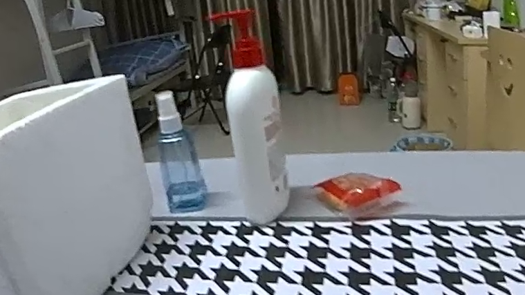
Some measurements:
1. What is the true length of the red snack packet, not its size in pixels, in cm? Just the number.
7.8
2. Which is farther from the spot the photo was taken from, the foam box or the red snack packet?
red snack packet
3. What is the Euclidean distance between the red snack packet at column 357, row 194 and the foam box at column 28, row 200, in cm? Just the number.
28.1
